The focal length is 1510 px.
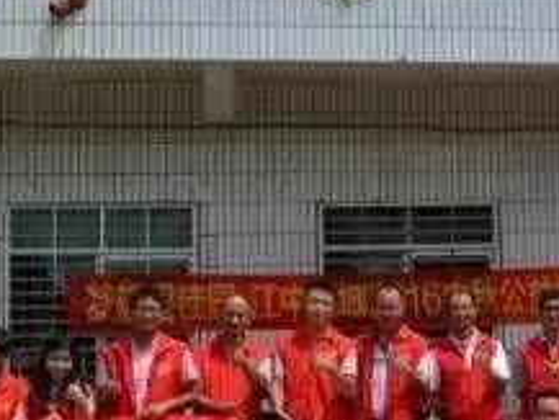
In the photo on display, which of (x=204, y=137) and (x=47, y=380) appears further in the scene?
(x=204, y=137)

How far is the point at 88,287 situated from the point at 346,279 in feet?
5.24

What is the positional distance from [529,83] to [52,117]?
3.53m

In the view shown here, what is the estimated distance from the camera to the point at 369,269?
1124 centimetres

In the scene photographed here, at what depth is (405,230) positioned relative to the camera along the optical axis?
446 inches

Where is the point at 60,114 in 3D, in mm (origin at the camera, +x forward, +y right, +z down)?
(11008, -1540, -681)

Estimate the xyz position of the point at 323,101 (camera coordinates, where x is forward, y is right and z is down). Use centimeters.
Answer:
(1121, 32, -80)

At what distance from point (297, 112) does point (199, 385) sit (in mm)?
3915

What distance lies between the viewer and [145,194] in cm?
1100

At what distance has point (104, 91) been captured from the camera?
11.1m

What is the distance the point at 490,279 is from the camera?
980cm

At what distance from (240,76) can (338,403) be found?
372 centimetres

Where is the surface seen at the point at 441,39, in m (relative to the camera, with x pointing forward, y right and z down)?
(10.20, 1.10, -1.16)

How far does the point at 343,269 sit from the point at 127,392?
3763 mm

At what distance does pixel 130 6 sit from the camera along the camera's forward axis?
10.0m

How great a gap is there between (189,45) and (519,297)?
2.73 metres

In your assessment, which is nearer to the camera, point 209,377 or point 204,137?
point 209,377

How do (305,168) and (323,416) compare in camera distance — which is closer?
(323,416)

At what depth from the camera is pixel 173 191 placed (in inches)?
434

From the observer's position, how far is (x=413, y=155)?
1127 centimetres

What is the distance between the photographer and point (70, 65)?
34.4ft
